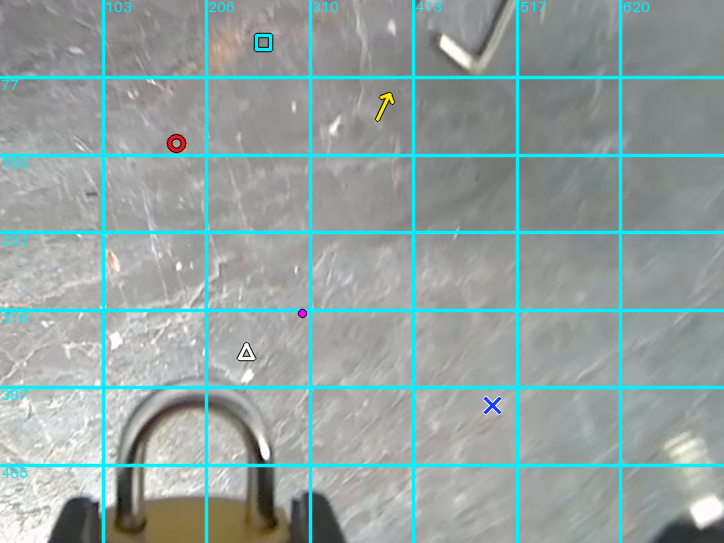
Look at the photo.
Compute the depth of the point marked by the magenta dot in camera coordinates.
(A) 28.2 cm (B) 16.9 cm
A

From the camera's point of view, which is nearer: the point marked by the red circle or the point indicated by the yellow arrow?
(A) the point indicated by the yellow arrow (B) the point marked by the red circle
B

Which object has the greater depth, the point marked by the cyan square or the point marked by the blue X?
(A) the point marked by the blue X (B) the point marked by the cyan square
A

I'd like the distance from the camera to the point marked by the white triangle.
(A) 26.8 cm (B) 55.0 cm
A

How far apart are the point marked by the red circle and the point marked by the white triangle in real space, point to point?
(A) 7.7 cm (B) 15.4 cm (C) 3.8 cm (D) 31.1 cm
A

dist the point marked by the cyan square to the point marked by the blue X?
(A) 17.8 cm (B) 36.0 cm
A

